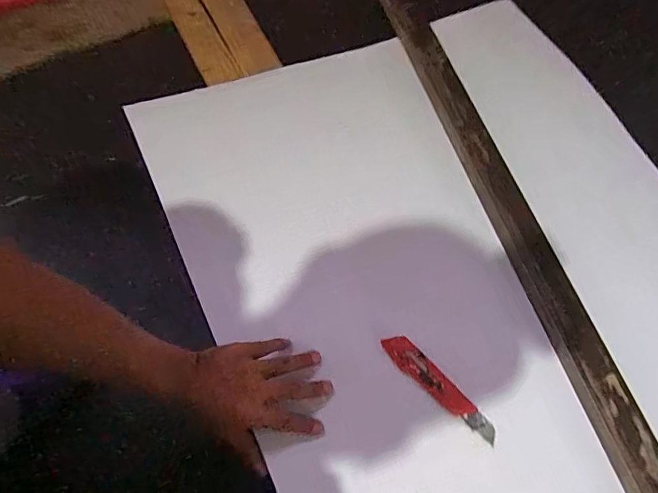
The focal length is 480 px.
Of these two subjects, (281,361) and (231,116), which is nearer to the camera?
(281,361)

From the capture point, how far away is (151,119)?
2.334 ft

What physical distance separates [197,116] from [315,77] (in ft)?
0.60

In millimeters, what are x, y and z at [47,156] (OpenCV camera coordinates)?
(-375, -121, 677)

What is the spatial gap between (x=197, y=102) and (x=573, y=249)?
0.75 m

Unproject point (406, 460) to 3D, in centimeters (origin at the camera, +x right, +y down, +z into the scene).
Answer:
(8.9, 24.4, 54.1)

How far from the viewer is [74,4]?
0.91 meters

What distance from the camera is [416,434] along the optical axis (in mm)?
553

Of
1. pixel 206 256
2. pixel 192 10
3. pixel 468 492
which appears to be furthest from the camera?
pixel 192 10

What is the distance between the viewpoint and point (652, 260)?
0.84 metres

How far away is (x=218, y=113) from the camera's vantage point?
714mm

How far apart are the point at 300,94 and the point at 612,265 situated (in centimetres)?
66.7

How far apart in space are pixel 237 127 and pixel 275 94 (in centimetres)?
7.9

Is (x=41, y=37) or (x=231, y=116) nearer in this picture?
(x=231, y=116)

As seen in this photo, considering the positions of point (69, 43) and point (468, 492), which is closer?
point (468, 492)

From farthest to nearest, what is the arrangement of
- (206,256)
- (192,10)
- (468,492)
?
(192,10), (206,256), (468,492)

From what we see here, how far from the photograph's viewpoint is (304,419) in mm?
539

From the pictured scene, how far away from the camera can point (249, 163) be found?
69.7cm

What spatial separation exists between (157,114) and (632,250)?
2.849 feet

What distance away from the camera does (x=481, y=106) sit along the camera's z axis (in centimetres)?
95.8

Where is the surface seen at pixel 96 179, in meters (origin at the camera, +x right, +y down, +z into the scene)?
(-0.319, -0.093, 0.693)

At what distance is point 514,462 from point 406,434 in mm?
127

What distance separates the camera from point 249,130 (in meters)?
0.71
